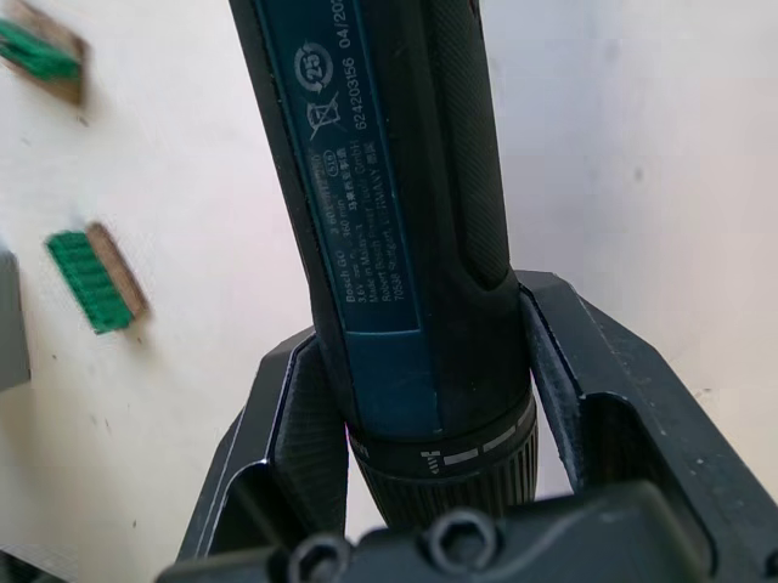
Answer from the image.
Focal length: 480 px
- Do you know how wide the green terminal block at (95, 292) is?
- 1.6cm
- what length is the green terminal block at (95, 292)
- 4.6cm
- Tell me how far into the scene the green terminal block at (95, 292) sits, measured from the camera.
- 20.1cm
